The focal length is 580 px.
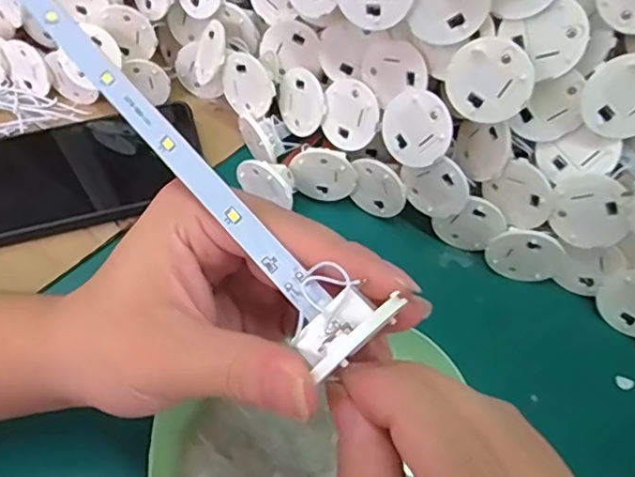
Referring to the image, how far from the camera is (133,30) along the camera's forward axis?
35.4 cm

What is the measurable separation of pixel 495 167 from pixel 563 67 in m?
0.06

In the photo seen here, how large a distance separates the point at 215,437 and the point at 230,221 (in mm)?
134

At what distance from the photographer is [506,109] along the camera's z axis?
0.903 ft

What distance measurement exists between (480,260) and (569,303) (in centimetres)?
5.2

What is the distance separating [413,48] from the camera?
0.30 meters

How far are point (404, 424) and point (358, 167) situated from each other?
20.9 cm

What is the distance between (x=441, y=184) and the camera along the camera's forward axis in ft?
1.02

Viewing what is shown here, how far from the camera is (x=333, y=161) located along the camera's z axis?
1.068 ft

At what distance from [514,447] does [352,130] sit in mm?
216

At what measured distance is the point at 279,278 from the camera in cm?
17.1

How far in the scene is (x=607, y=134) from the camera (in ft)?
0.94

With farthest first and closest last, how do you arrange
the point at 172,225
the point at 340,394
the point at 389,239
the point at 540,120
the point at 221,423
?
the point at 389,239, the point at 540,120, the point at 221,423, the point at 172,225, the point at 340,394

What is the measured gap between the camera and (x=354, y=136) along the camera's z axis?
328 mm

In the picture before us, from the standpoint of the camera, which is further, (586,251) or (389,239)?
(389,239)

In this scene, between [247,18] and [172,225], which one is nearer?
[172,225]

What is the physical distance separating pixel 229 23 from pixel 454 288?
0.21m

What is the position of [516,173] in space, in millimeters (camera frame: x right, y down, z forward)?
(103, -34, 308)

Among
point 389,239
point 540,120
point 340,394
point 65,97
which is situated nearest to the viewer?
point 340,394

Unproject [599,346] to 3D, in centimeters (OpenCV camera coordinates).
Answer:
(14.7, 5.6, 31.2)

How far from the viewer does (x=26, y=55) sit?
0.37 metres

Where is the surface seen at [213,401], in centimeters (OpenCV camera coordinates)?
(-5.0, 7.8, 27.3)

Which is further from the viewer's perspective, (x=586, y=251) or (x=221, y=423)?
(x=586, y=251)
